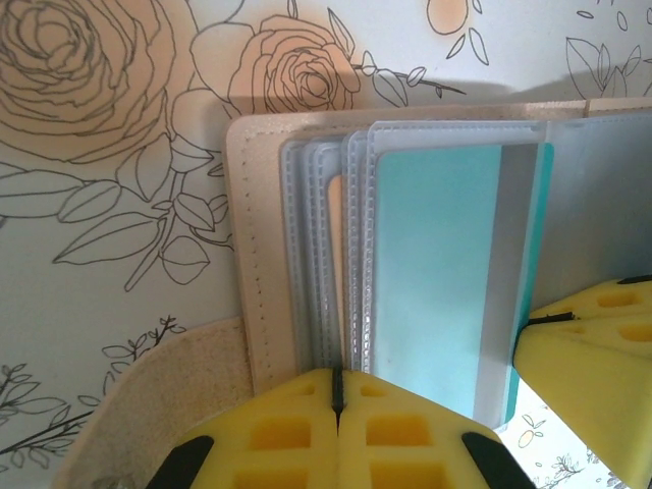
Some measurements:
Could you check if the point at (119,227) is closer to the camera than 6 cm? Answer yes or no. No.
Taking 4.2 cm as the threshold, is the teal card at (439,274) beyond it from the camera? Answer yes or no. Yes.
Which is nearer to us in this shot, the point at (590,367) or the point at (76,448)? point at (76,448)
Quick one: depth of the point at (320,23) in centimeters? 8.0
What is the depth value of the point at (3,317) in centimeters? 6.7
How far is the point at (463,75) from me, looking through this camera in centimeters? 10.0
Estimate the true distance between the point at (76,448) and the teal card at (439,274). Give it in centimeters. 8.2
